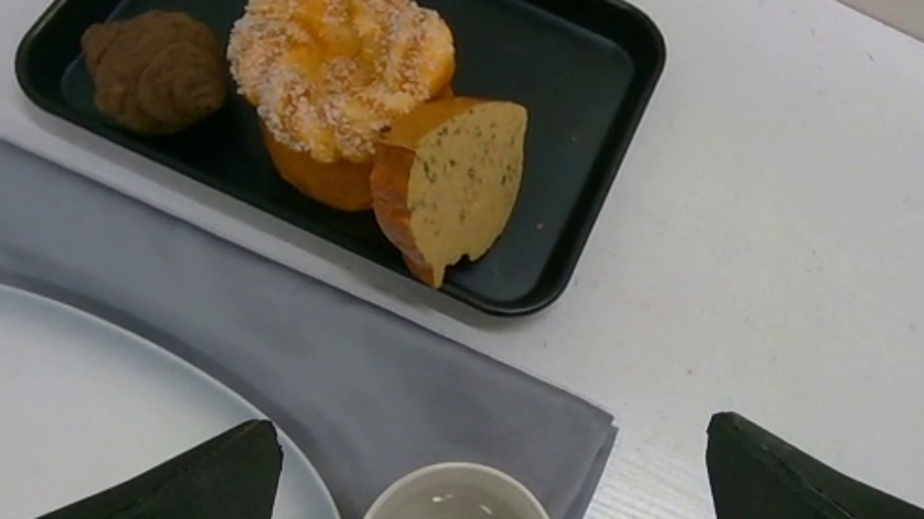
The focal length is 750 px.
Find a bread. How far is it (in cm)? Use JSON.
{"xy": [448, 160], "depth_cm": 36.6}
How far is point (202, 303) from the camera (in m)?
0.397
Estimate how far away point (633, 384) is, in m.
0.430
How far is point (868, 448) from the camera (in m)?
0.438
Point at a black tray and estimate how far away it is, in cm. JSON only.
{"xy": [544, 40], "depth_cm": 49.9}
